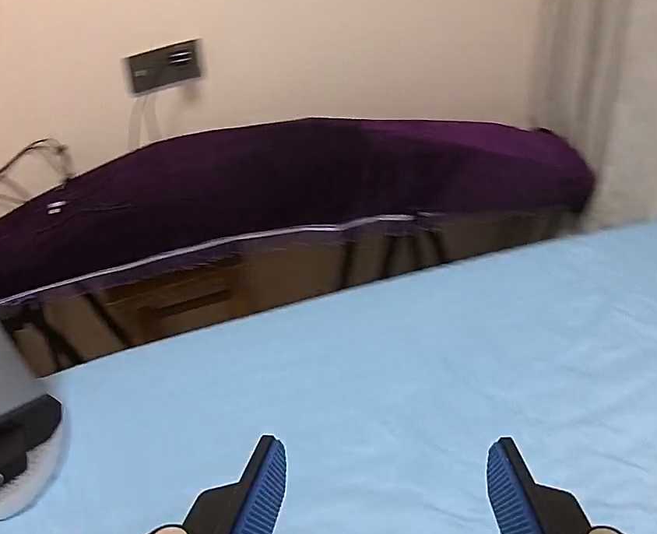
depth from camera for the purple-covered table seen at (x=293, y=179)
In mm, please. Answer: 903 millimetres
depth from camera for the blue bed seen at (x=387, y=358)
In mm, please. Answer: 672 millimetres
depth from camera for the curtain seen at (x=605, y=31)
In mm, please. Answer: 872 millimetres
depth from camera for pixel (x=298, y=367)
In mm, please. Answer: 676 millimetres
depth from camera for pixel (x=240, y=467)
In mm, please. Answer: 548 millimetres
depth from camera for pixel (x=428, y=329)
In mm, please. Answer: 712 millimetres
